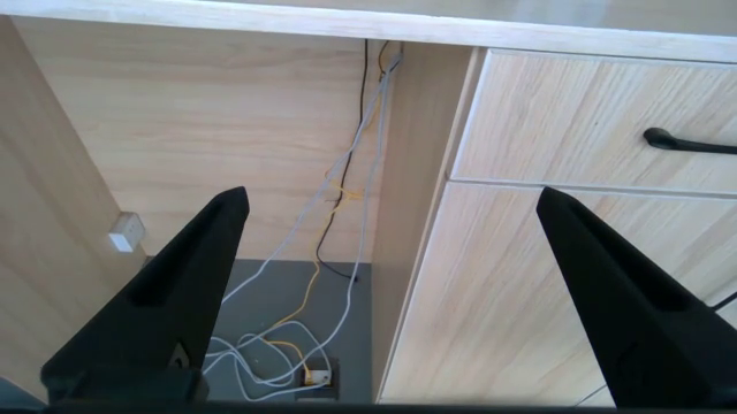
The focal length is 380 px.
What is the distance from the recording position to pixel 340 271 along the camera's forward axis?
122.4 cm

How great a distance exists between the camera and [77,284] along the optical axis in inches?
36.71

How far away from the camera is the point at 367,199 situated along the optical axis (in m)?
1.052

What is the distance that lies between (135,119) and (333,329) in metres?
0.752

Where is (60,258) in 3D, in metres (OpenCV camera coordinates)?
(-0.721, 0.091, 0.874)

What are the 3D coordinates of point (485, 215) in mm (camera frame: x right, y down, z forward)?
(126, -3, 408)

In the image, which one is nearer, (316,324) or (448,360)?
(448,360)

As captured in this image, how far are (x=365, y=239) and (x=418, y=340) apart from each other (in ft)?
1.919

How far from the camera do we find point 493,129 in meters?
0.319

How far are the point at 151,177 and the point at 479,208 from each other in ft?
3.055

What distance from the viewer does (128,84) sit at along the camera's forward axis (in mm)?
806

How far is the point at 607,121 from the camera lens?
0.312 metres

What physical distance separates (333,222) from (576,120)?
0.861m

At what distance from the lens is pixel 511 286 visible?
526 millimetres

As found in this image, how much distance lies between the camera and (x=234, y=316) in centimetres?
112.8

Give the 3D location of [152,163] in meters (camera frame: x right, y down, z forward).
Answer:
(-0.559, -0.142, 0.967)

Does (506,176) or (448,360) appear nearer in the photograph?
(506,176)

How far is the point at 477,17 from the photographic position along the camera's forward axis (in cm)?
24.9

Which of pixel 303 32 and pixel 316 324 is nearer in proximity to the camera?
pixel 303 32

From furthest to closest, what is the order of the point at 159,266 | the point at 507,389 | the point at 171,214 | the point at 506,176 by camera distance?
the point at 171,214 → the point at 507,389 → the point at 506,176 → the point at 159,266

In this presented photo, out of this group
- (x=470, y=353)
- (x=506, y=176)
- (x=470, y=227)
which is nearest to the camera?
(x=506, y=176)

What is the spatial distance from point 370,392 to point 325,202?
1.741 ft

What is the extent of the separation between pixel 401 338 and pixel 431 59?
0.425 meters
